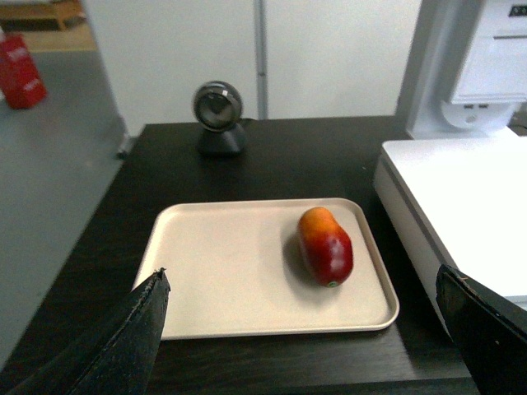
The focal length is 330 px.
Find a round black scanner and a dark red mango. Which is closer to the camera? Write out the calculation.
Round black scanner: pixel (219, 117), depth ≈ 60.4 cm
Dark red mango: pixel (324, 245), depth ≈ 37.6 cm
Depths: 37.6 < 60.4
Closer: dark red mango
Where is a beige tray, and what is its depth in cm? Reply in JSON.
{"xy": [231, 272], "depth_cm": 41.6}
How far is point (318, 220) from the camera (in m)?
0.408
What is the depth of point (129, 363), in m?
0.078
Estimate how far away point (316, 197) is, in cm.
53.2
